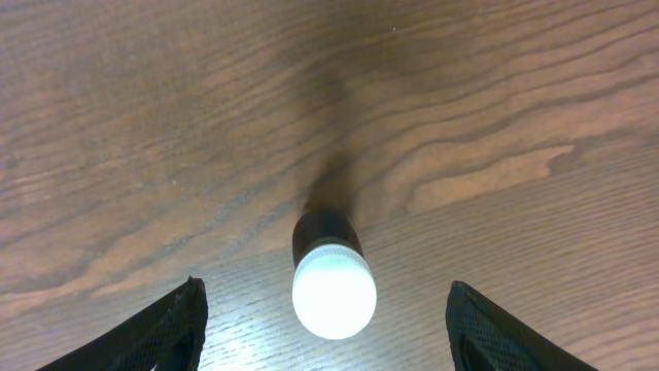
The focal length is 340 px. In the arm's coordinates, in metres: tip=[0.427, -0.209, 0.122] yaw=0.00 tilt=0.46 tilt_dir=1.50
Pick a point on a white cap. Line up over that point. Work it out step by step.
White cap: pixel (335, 295)
Where the gripper would land: (323, 283)
Error right in the picture ≈ 0.004 m
Error up in the picture ≈ -0.005 m
Picture right, in the arm's axes = (cos(yaw), sin(yaw)) = (cos(0.00), sin(0.00)) = (1.000, 0.000)
Picture up, in the arm's axes = (-sin(yaw), cos(yaw)) = (0.000, 1.000)
Move = error right × picture right + error up × picture up = 0.004 × (1.000, 0.000) + (-0.005) × (0.000, 1.000) = (0.004, -0.005) m
New position = tip + move = (0.427, -0.209) + (0.004, -0.005) = (0.431, -0.214) m
Length of the move = √(0.004² + (-0.005)²) = 0.006 m
Lined up before moving (within 0.02 m)? 0.006 < 0.02, so yes
